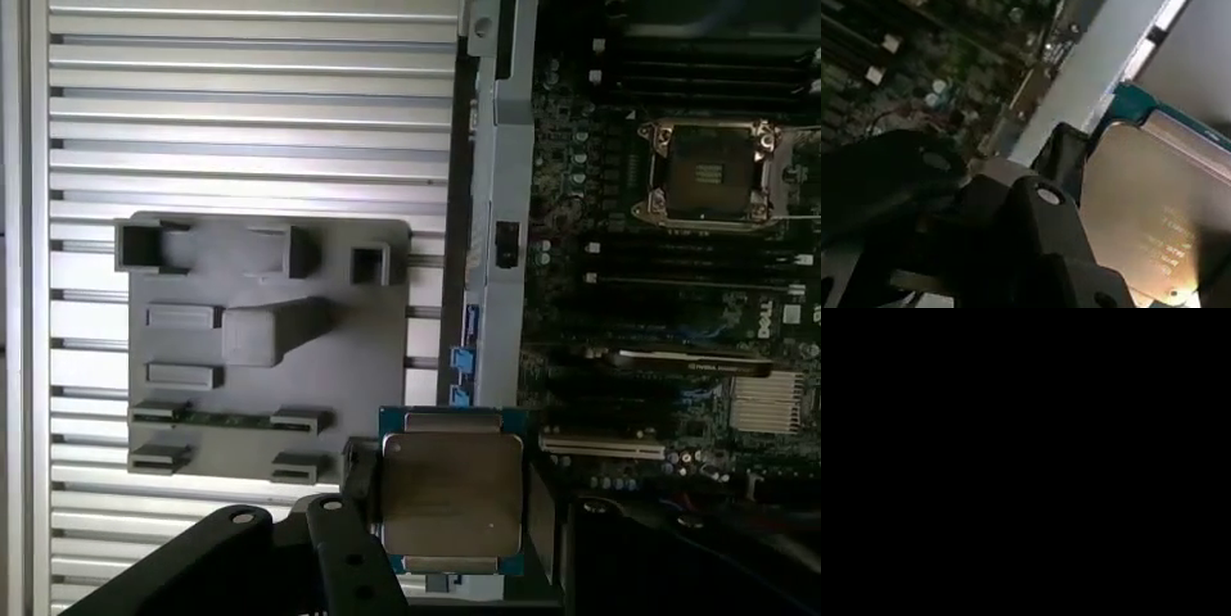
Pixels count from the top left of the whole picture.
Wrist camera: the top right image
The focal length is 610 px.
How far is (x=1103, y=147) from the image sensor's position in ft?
0.432

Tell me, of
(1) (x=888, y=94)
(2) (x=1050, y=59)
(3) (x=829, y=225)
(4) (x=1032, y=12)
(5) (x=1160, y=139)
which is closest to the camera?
(3) (x=829, y=225)

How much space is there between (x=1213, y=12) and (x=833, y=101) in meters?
0.222

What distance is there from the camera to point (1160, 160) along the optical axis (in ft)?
0.425

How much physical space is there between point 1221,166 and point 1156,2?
7.5 centimetres

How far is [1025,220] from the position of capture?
0.337 ft

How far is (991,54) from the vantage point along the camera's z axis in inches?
14.08

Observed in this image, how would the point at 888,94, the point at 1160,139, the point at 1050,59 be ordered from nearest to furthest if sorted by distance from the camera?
the point at 1160,139
the point at 1050,59
the point at 888,94

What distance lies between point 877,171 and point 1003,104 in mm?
266

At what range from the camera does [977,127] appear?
37.2 cm

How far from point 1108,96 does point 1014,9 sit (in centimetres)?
15.5

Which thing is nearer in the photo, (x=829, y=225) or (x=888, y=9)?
(x=829, y=225)

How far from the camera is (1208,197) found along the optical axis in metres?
0.131

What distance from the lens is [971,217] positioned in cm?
10.8

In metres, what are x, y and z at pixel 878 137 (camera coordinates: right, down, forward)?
(-0.025, -0.002, 0.111)

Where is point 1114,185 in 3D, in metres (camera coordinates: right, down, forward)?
(0.019, 0.007, 0.133)

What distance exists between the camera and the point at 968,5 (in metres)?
0.309

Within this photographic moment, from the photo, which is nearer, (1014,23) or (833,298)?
(833,298)

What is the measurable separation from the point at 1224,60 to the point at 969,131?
0.157 meters

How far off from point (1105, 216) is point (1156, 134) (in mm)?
22

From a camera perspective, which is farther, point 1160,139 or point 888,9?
point 888,9

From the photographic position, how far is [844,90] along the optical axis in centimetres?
37.3

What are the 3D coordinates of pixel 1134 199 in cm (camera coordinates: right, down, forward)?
(2.4, 1.0, 13.3)
